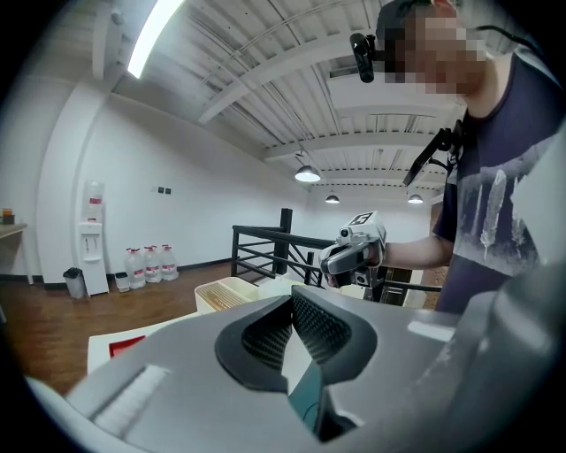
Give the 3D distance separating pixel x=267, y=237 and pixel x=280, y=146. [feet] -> Around 8.4 ft.
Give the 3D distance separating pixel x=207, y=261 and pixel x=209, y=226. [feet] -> Around 2.3 ft.
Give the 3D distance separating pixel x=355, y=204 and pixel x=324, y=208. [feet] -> Around 3.9 ft.
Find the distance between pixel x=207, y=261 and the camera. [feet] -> Around 7.8 ft.
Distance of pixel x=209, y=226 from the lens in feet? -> Around 7.8 ft.
